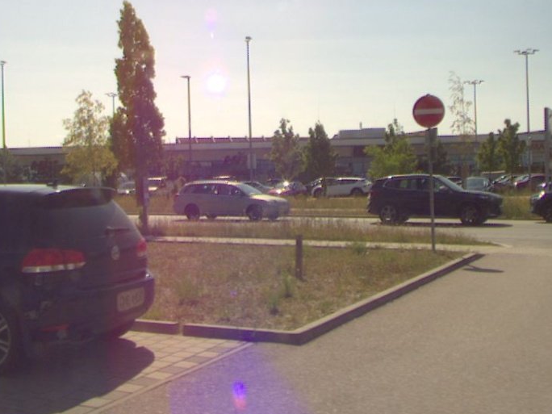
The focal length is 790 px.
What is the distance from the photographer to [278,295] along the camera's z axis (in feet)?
30.5

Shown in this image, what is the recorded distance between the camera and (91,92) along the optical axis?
162 feet

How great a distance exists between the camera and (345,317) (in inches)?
328

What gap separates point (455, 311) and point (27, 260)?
494 centimetres

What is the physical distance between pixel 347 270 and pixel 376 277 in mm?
1176

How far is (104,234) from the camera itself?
6610mm

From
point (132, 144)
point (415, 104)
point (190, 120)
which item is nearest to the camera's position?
point (415, 104)

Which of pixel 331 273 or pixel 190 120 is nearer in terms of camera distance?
pixel 331 273

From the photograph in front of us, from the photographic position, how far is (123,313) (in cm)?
665

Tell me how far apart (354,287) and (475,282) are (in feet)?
6.09

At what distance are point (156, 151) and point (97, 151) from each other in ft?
88.0

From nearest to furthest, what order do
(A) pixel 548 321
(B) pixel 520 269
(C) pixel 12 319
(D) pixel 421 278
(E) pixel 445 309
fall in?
(C) pixel 12 319 → (A) pixel 548 321 → (E) pixel 445 309 → (D) pixel 421 278 → (B) pixel 520 269

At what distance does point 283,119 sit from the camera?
6640 centimetres

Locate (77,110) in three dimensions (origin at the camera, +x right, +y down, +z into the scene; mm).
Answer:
(-12498, -5832, 48713)

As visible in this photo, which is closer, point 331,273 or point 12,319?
point 12,319

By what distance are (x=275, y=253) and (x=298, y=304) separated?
5.93 metres

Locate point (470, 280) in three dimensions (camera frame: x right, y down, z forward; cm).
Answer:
(279, 102, 1177)

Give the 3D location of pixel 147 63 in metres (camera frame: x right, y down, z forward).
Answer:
(-3.90, -4.17, 23.57)

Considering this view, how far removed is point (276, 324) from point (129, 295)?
2.17m

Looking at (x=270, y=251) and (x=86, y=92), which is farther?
(x=86, y=92)

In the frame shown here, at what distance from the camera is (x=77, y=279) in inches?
249

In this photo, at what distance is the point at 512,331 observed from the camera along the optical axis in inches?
314

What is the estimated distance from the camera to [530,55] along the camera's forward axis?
5983cm
